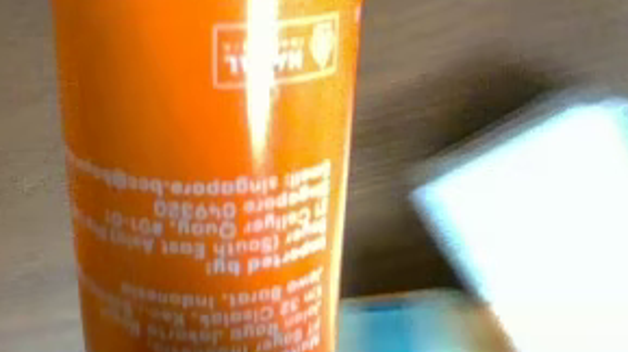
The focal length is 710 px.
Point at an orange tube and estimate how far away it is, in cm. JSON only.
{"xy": [205, 16], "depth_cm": 5.8}
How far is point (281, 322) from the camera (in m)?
0.07
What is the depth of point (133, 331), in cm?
7.0
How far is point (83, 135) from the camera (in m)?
0.07
